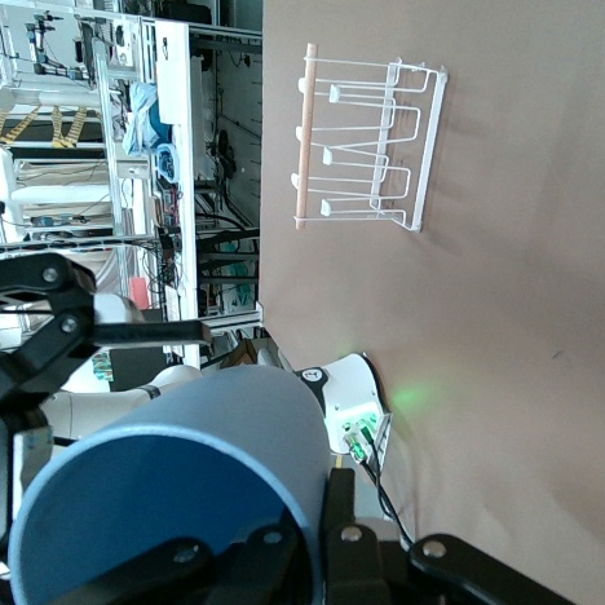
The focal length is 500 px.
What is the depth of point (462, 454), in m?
0.788
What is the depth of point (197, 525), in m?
0.189
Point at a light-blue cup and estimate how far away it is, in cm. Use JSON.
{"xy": [206, 464], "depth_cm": 20.3}
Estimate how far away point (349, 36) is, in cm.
92.6
